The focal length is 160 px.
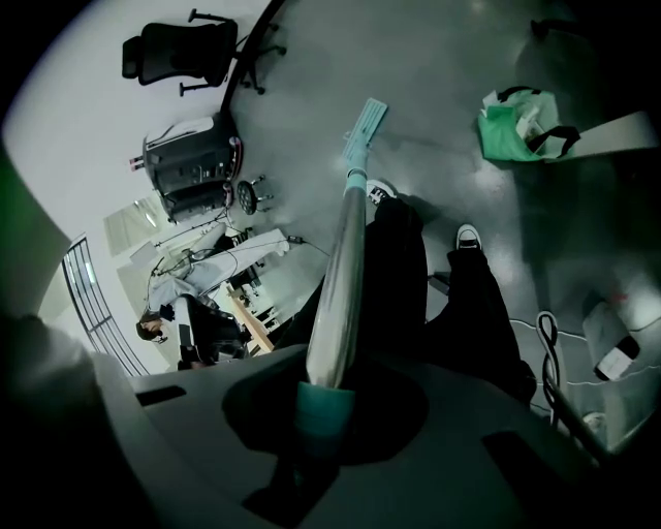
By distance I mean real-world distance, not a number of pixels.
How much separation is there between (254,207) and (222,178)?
87.6cm

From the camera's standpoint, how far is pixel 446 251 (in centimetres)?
63.2

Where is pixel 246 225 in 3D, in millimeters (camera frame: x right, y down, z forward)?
(-1278, -586, 2159)

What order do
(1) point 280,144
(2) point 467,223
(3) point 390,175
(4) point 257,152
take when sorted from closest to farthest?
(2) point 467,223 < (3) point 390,175 < (1) point 280,144 < (4) point 257,152

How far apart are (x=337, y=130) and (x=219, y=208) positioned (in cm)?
240.3

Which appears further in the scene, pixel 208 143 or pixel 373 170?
pixel 208 143

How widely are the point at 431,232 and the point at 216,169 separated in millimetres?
2107

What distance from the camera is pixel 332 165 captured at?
0.813m

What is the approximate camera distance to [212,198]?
6.183 ft

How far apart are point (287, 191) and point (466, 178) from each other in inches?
45.96

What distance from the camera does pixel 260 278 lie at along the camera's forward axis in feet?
9.284

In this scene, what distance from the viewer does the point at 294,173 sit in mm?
1027

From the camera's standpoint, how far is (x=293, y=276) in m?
1.789

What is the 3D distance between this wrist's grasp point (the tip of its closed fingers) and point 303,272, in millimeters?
1510

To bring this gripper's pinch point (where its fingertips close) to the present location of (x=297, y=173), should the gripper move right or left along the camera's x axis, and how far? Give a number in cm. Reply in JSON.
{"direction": "left", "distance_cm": 22.6}

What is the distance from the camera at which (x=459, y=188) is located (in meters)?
0.482

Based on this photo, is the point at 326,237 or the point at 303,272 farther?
the point at 303,272

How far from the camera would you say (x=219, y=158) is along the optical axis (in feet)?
4.097

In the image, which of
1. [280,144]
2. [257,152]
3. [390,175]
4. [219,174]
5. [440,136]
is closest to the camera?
[440,136]

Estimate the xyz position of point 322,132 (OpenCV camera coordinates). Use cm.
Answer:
(-4.5, -75.9, 74.0)

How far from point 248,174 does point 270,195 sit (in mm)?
510

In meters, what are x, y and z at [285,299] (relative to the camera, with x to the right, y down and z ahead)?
(-0.712, 0.551, 2.377)

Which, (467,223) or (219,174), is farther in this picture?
(219,174)

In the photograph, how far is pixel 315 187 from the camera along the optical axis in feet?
3.186

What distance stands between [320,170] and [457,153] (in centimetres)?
73.0

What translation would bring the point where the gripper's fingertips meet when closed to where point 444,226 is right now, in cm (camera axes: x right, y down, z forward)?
(51.2, -21.9, 48.3)
